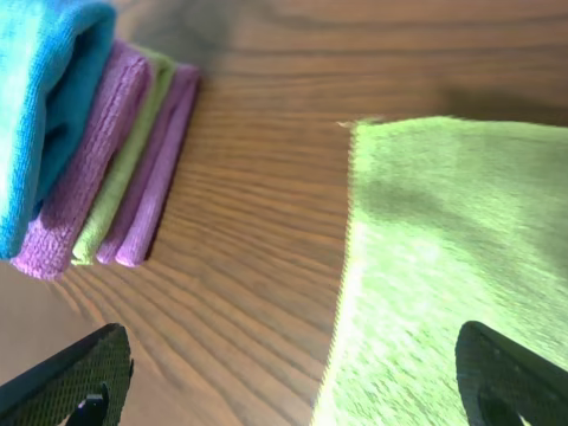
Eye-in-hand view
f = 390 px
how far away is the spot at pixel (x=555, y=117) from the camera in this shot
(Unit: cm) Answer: 12.6 cm
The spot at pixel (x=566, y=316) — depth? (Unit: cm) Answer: 11.8 cm
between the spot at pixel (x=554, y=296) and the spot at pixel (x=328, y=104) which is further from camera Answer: The spot at pixel (x=328, y=104)
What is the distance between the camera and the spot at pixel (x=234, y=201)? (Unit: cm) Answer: 22.4 cm
